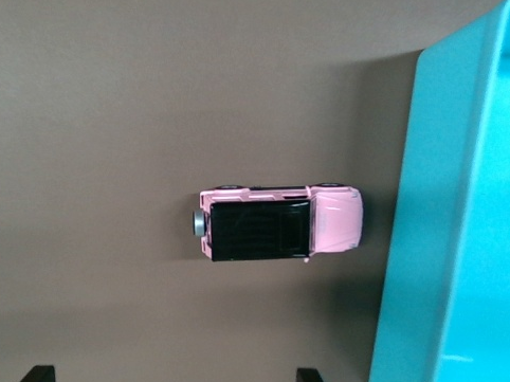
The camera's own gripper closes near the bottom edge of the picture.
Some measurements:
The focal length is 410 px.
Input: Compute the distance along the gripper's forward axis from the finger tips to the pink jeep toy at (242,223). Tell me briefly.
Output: Estimated 135 mm.
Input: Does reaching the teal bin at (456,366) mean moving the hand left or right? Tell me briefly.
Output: Easy: right.
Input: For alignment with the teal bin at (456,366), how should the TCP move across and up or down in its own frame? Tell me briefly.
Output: Move the gripper 241 mm right and 90 mm down.
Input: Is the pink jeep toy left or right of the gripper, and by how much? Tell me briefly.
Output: It comes to 38 mm right.
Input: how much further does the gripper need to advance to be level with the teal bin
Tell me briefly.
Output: 196 mm in the pointing direction.
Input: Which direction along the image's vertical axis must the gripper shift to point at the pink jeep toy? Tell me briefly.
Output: In the picture, up.
